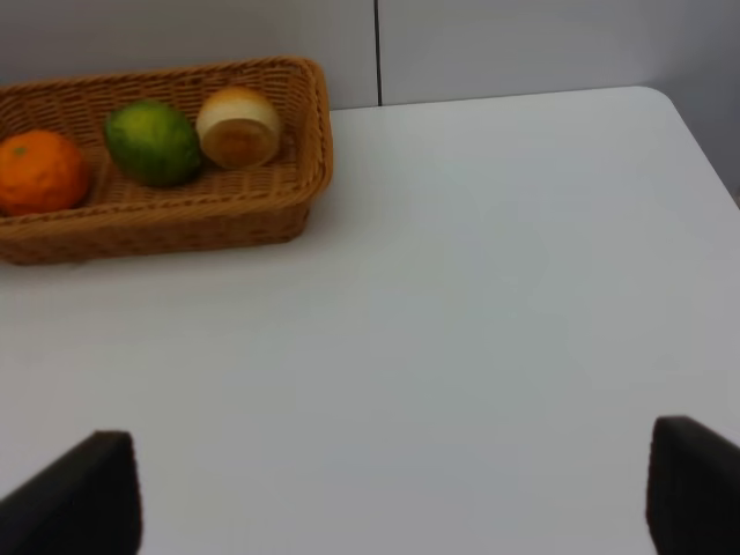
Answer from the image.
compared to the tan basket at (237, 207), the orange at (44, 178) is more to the left in this shot.
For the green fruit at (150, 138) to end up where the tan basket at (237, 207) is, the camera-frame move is 8cm right, 6cm down and 7cm back.
